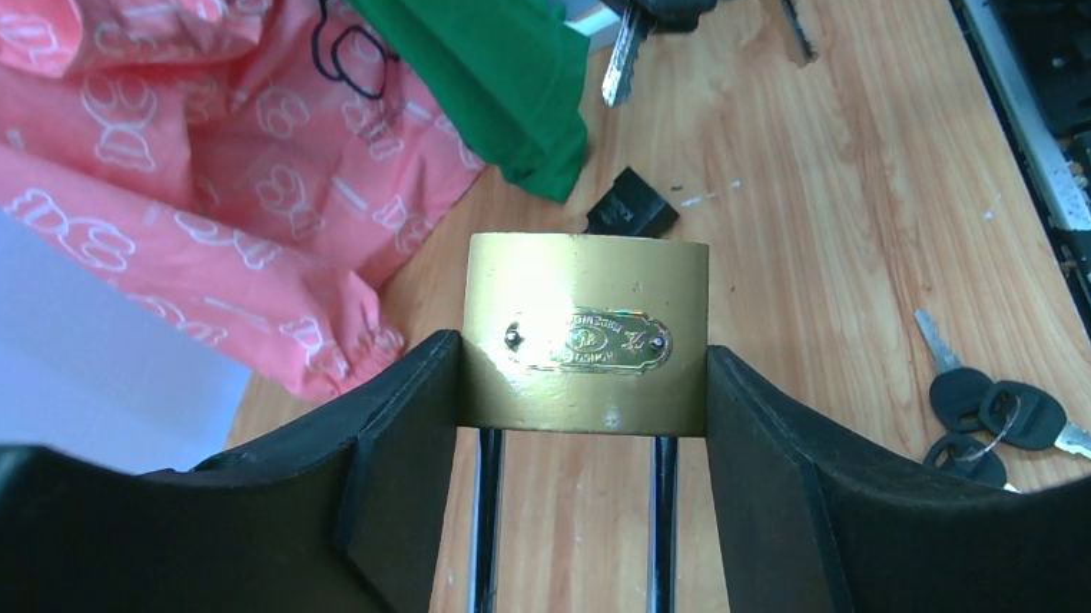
Which side of the brass lock near (587,304) would I tap, left or right as seen in the image, to move it farther from the key near (1038,430)? Format: JSON
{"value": "right"}

Considering only the brass lock near (587,304) and the key near (1038,430), is the key near (1038,430) in the foreground or the background? Format: JSON
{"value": "the background"}

Of the key near (1038,430) and the brass lock near (587,304), how many sit further left in the photo than the brass lock near (587,304): one or none? Format: JSON
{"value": "none"}

